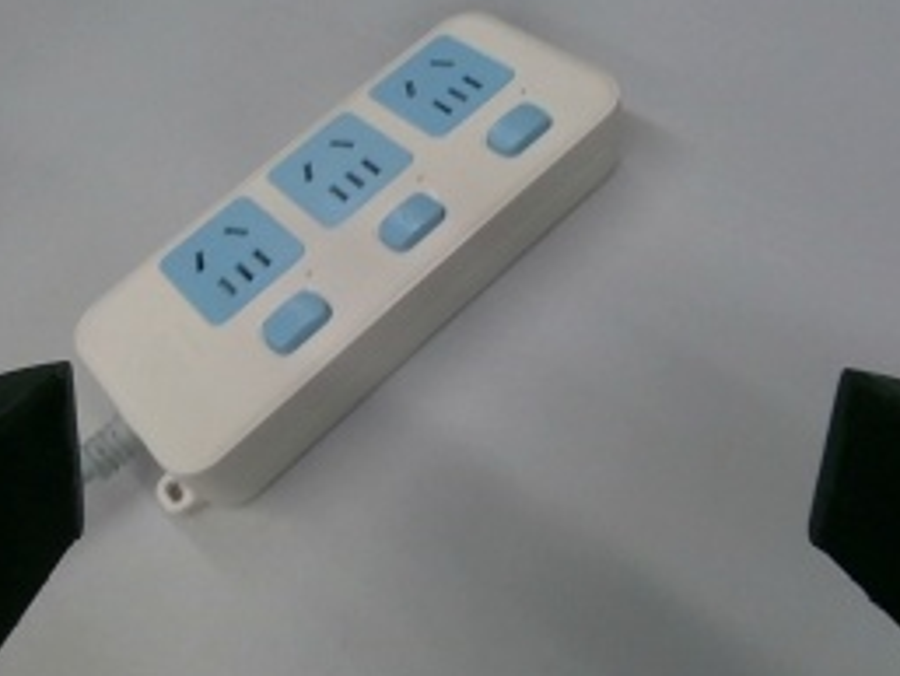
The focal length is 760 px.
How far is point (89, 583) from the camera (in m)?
0.213
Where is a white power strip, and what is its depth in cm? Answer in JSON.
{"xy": [288, 302], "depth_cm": 20.4}
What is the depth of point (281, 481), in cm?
21.3
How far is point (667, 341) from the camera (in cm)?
20.5
